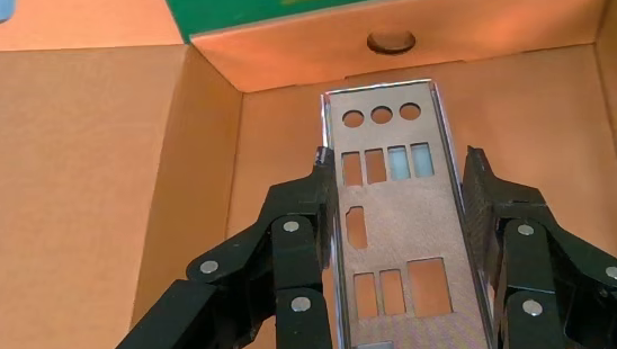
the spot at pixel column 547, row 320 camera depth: 0.087m
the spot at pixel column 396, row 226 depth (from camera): 0.156m
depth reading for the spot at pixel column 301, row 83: 0.291m
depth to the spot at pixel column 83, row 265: 0.232m
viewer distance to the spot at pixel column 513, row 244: 0.108m
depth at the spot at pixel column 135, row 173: 0.241m
